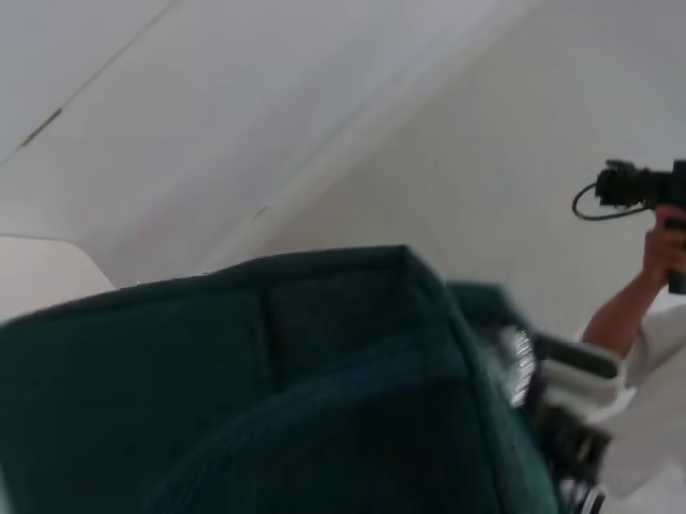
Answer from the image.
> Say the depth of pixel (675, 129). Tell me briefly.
Pixel (675, 129) has a depth from the camera of 159 cm.
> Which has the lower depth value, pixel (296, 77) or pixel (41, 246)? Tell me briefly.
Of pixel (296, 77) and pixel (41, 246), the camera is closer to pixel (41, 246).
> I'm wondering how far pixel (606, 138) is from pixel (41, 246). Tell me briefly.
The distance of pixel (41, 246) from pixel (606, 138) is about 135 cm.
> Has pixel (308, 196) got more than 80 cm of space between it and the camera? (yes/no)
yes
